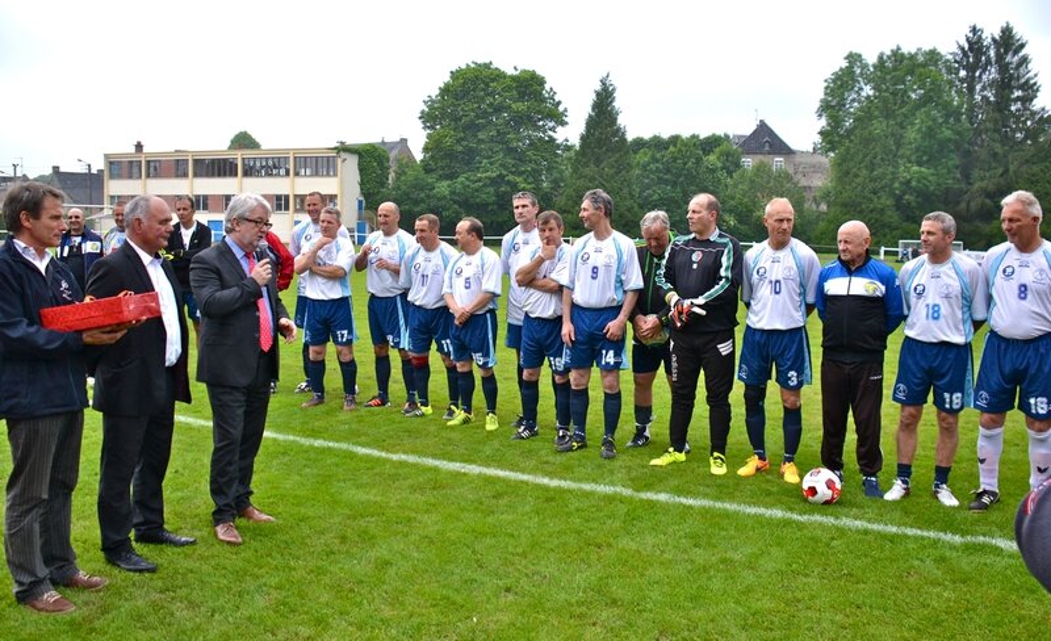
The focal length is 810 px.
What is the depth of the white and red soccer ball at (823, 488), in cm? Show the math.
Edges: (801, 485), (841, 485)
Physical span ~ 31.3 cm
Span in pixels = 841 - 801 = 40 px
Depth = focal length * physical span / span in pixels = 810 * 31.3 / 40 = 633.8 cm
